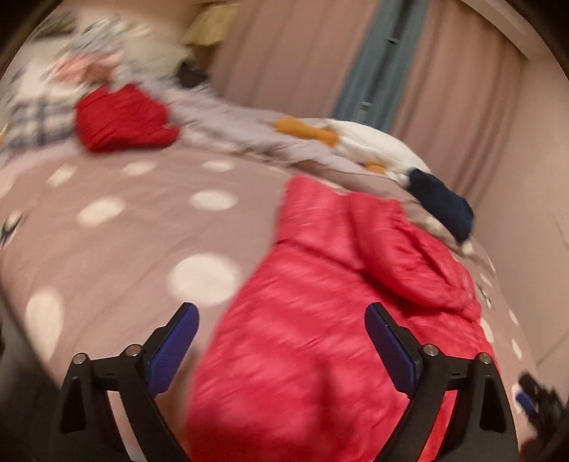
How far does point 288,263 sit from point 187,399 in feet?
0.523

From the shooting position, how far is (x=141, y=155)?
38.2cm

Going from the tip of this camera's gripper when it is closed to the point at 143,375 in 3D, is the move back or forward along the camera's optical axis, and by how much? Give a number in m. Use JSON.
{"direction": "back", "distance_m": 0.074}

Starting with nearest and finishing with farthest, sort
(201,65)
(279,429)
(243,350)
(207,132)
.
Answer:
(279,429) < (243,350) < (207,132) < (201,65)

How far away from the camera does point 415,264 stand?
0.234m

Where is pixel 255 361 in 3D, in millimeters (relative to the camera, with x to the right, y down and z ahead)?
(-20, 81, 135)

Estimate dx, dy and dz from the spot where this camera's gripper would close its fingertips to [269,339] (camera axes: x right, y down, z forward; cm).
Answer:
(-1.1, 3.6, 2.1)

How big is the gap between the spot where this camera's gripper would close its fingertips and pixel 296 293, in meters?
0.066

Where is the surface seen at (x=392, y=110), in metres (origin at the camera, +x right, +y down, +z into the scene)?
(0.647, -0.798, 1.027)

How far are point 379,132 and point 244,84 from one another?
1.013m

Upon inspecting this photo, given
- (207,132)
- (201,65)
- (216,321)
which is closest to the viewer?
(216,321)

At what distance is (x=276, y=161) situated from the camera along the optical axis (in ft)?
1.940

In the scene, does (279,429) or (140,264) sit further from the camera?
(140,264)

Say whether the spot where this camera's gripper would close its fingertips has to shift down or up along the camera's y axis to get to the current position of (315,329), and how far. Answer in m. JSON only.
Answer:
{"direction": "down", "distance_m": 0.036}

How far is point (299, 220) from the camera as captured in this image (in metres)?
0.269

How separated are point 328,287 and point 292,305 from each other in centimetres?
4.7

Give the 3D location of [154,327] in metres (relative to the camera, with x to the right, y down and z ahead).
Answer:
(-0.104, 0.067, 0.144)

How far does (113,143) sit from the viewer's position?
0.332 meters

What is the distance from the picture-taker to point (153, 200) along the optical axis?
0.274 m

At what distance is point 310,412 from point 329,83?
4.887ft

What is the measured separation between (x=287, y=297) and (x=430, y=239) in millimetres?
260

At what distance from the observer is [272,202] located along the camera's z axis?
1.274ft

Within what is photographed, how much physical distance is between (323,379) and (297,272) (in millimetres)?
108

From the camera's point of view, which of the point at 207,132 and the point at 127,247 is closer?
the point at 127,247

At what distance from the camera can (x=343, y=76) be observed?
1031 millimetres

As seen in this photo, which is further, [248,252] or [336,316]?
[248,252]

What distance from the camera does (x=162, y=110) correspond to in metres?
0.459
